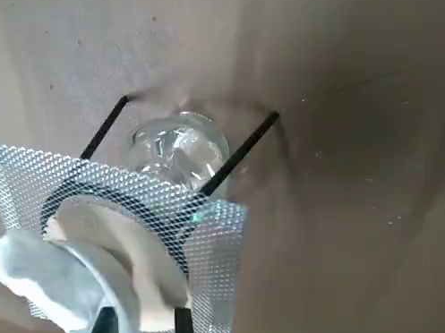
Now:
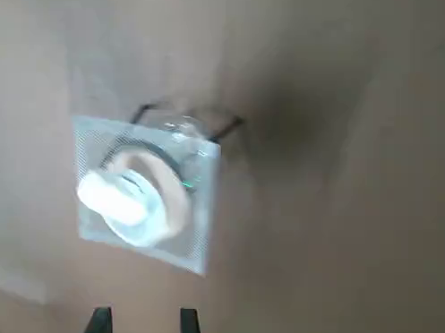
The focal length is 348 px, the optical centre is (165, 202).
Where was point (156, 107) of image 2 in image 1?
[141, 99]
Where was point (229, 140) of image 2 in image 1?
[257, 147]
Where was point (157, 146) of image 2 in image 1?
[128, 195]
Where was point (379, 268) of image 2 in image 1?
out of view
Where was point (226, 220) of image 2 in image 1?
[252, 256]
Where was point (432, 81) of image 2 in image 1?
out of view
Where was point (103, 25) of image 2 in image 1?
out of view
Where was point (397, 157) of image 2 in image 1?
out of view
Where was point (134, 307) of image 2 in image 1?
out of view
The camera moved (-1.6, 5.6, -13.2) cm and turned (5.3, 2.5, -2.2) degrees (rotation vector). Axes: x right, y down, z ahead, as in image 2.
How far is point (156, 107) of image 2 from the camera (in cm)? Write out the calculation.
In image 1: (141, 99)
Lens distortion: small
With the camera's turn undone = (141, 99) rotated by (-5.3, -2.5, 2.2) degrees = (130, 132)
Disparity in x = 130 − 156 = -26 px
Pixels from centre = 130 − 165 = -35 px
Depth = (focal length × move right − pixels from centre × move ahead) / disparity = (348 × (-1.6) − (-35) × (-13.2)) / (-26) = (-556.8 − 462) / (-26) = -1018.8 / (-26) = 39.2 cm
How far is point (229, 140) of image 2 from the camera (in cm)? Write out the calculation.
In image 1: (257, 147)
Lens distortion: small
With the camera's turn undone = (257, 147) rotated by (-5.3, -2.5, 2.2) degrees = (241, 183)
Disparity in y = 183 − 140 = 43 px
Pixels from centre = 183 − 202 = -19 px
Depth = (focal length × move down − pixels from centre × move ahead) / disparity = (348 × 5.6 − (-19) × (-13.2)) / 43 = (1948.8 − 250.8) / 43 = 1698 / 43 = 39.5 cm
